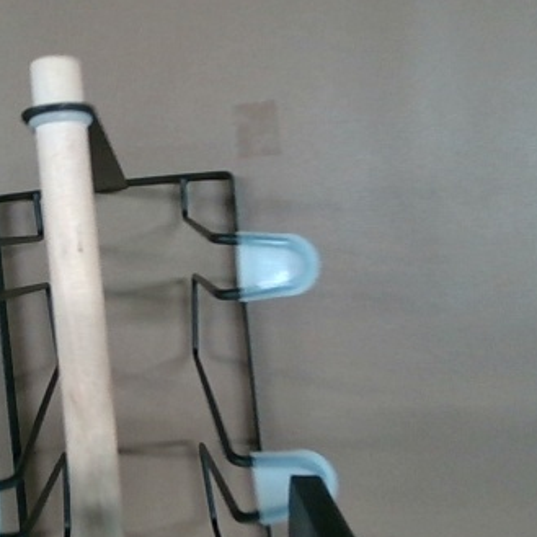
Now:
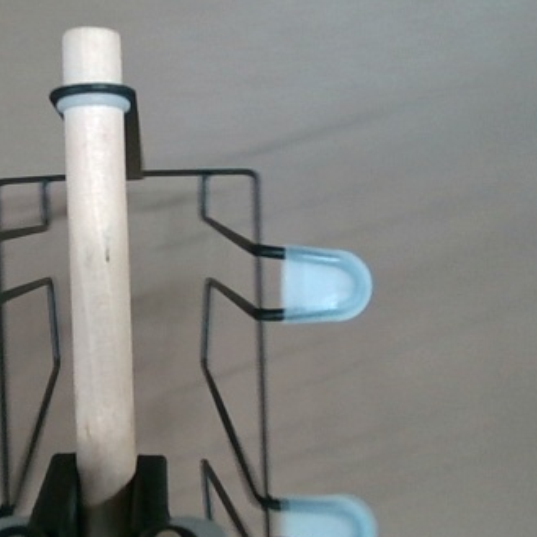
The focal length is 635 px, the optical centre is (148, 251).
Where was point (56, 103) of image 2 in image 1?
moved
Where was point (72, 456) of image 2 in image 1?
on the gripper
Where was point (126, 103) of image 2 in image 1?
moved
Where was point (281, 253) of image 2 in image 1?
moved
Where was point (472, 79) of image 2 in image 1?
out of view
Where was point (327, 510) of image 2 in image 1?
moved
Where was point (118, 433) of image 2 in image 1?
moved
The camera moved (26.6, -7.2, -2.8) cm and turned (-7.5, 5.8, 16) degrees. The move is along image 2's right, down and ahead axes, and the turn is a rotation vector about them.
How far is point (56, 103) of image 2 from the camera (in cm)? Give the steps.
Same point in image 1: it moved, so can't triangulate
Estimated depth ≈ 14.0 cm
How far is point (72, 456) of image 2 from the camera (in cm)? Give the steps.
Same point in image 1: it moves with the camera, so can't triangulate
Estimated depth ≈ 16.2 cm
